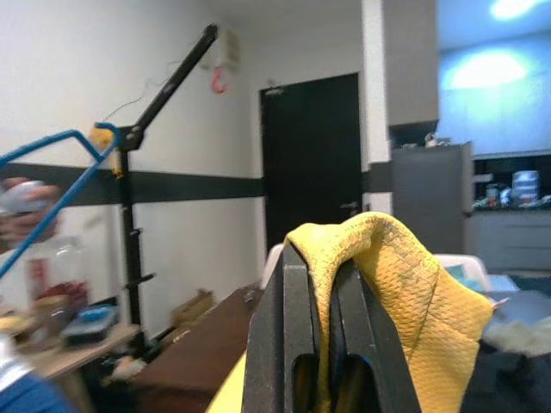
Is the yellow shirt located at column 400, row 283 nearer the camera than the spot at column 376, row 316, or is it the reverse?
the spot at column 376, row 316

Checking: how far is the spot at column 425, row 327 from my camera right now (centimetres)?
9.8 centimetres

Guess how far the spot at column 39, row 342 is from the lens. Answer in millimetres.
853 millimetres

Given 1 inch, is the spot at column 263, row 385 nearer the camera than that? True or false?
false

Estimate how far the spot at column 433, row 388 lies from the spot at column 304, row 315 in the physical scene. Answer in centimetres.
5.7 centimetres

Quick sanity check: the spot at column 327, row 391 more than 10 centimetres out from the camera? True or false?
false

